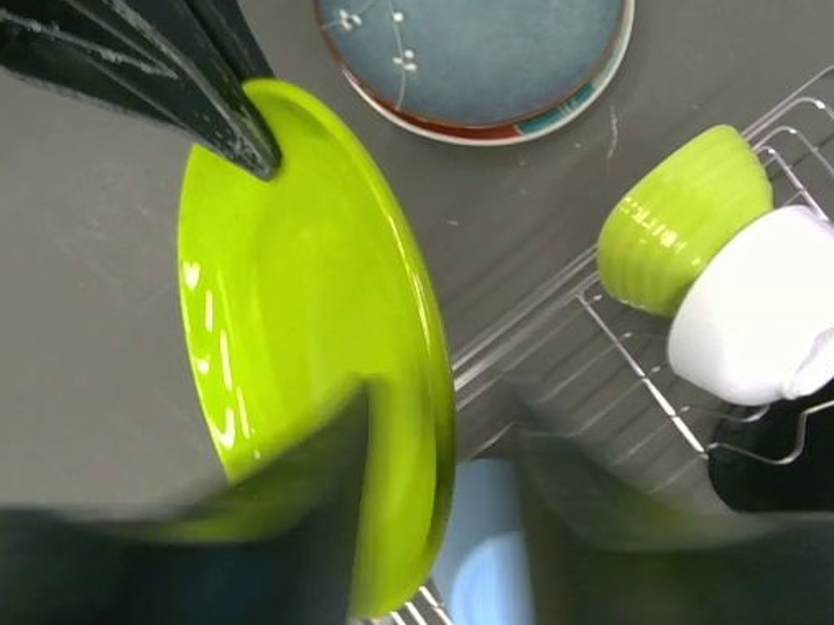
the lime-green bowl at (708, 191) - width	5.0 centimeters
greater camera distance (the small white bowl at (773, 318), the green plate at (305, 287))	The small white bowl
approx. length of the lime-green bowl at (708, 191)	10.3 centimeters
